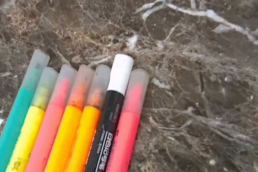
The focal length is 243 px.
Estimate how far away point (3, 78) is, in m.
0.239
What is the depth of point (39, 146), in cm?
19.3
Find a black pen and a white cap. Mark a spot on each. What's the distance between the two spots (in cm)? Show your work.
Black pen: pixel (103, 129), depth ≈ 18.5 cm
White cap: pixel (120, 71), depth ≈ 19.7 cm
Difference across the image ≈ 4.6 cm
Depth difference = 19.7 - 18.5 = 1.2 cm
Straight-line distance = √(difference across the image² + depth difference²) = √(4.6² + 1.2²) = 4.8 cm
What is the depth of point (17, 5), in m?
0.265
